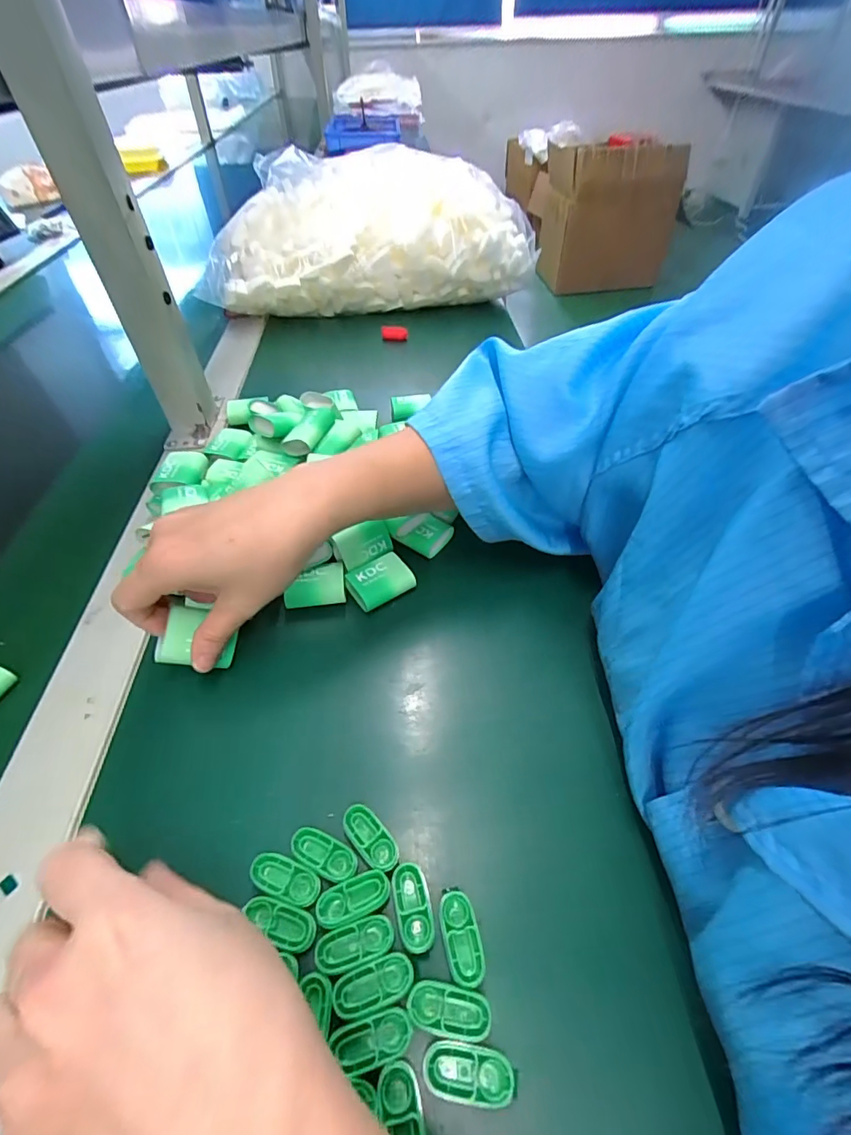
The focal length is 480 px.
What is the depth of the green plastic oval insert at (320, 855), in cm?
23.9
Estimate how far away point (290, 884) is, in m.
0.226
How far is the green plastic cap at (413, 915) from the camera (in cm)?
22.1
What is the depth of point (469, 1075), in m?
0.185
